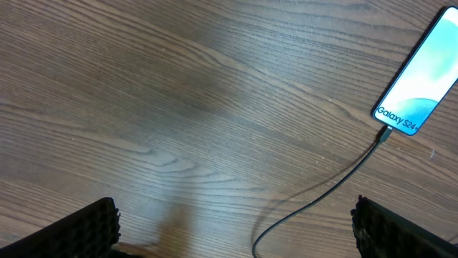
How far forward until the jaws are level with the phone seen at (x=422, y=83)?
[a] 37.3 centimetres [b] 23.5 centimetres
[b] 23.5 centimetres
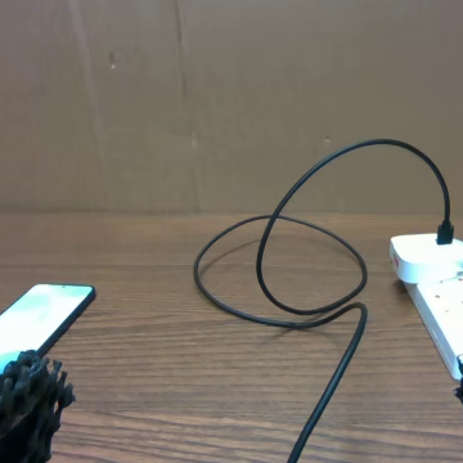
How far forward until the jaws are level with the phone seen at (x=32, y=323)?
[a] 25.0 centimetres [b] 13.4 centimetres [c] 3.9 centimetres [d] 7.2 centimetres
[a] 25.0 centimetres
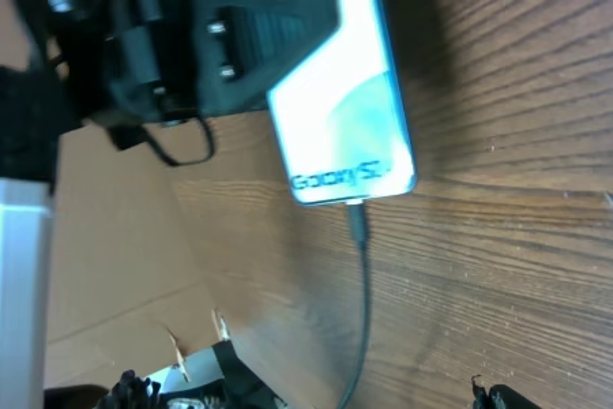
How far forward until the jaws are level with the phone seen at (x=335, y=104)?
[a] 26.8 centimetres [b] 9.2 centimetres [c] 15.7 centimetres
[c] 15.7 centimetres
